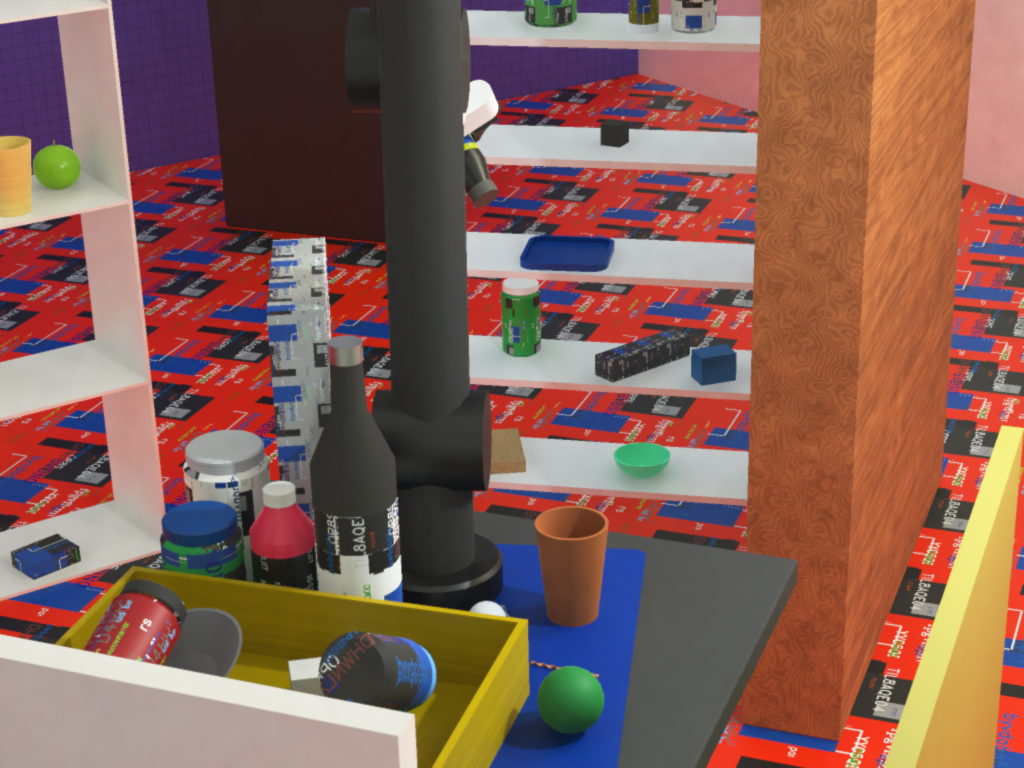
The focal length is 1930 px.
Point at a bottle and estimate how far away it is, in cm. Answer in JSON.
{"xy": [354, 489], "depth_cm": 168.3}
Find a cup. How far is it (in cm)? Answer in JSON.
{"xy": [572, 562], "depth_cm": 177.0}
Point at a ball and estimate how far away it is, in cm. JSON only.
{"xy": [570, 699], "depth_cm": 161.1}
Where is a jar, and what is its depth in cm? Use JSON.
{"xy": [377, 671], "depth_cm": 153.8}
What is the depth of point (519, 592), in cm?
186.8
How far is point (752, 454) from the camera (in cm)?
258.0
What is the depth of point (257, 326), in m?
4.224
